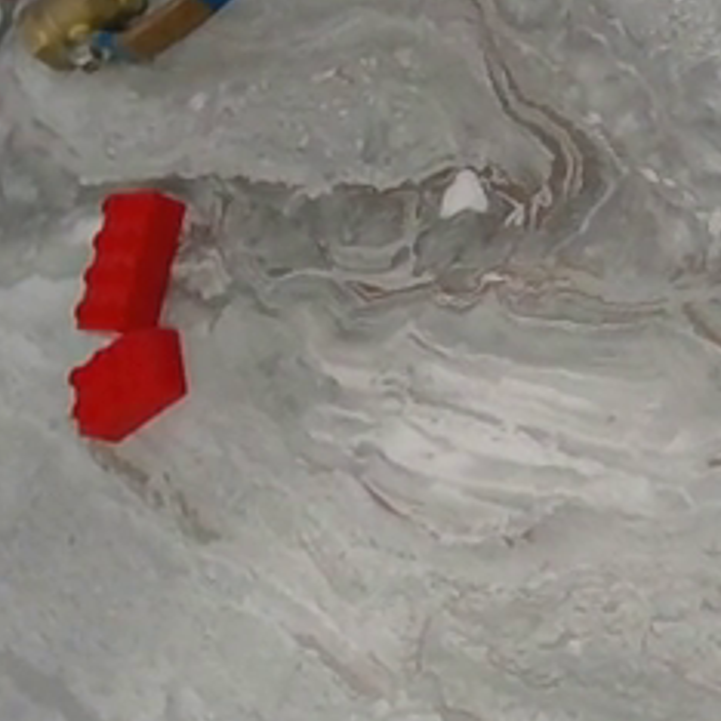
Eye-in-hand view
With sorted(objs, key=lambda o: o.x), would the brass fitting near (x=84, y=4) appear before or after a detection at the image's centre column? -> Before
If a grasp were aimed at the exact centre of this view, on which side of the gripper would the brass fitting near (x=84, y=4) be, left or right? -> Left
